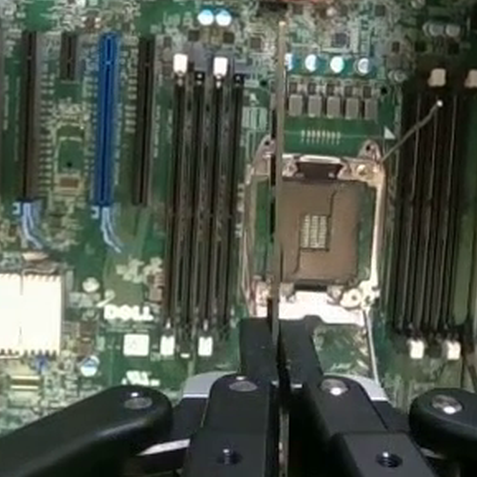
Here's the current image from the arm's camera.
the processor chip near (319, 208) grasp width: 45 mm
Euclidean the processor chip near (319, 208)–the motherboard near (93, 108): 136 mm
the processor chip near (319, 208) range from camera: 362 mm
